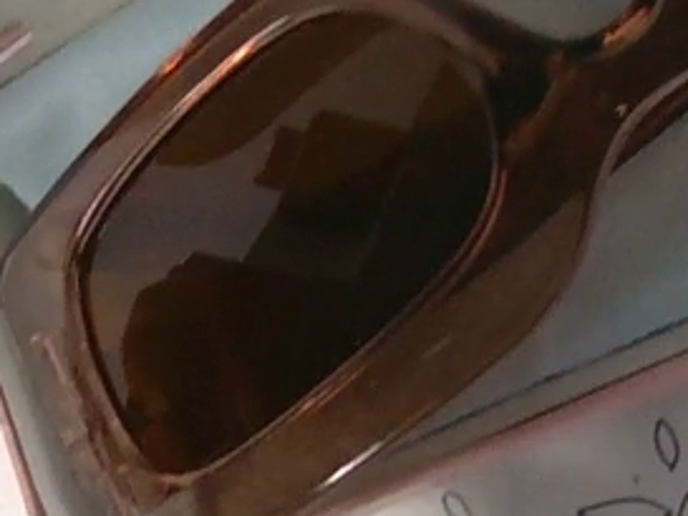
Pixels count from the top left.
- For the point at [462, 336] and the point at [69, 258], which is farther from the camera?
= point at [69, 258]
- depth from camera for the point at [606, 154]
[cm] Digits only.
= 8.9
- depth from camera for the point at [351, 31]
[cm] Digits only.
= 10.0
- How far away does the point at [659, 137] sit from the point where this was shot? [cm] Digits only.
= 10.9
